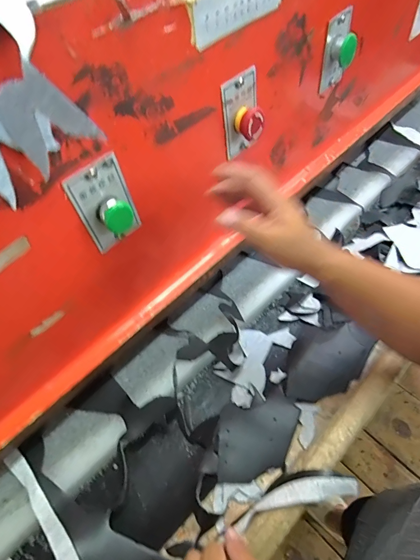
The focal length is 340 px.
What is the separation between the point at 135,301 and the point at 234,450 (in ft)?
0.899

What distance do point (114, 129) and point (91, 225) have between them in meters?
0.096

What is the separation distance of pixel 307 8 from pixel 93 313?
1.592 ft

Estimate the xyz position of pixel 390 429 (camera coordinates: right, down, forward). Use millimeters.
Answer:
(682, 566, 1180)

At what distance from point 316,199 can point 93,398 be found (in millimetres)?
540

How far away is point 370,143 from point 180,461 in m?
0.741

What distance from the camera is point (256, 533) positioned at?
0.341 metres

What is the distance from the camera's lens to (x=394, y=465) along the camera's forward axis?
1.112 meters

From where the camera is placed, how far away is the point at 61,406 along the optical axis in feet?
1.584

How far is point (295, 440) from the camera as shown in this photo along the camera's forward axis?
43.1 centimetres

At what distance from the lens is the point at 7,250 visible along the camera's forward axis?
0.337 m

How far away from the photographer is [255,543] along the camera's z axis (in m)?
0.331

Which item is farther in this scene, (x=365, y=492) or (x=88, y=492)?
(x=365, y=492)

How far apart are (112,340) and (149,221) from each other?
18.2 centimetres

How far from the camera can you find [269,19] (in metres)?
0.424

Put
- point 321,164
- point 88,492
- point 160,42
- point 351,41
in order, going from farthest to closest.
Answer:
point 321,164 → point 351,41 → point 88,492 → point 160,42

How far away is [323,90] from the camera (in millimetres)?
575

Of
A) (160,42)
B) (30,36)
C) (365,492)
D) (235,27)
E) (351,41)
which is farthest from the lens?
(365,492)

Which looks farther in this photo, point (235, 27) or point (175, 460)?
point (175, 460)

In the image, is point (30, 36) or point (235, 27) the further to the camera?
point (235, 27)

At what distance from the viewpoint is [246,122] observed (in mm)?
455

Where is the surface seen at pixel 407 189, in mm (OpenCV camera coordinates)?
(395, -175, 689)

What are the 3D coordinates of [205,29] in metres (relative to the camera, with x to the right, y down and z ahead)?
(-0.002, -0.236, 0.373)
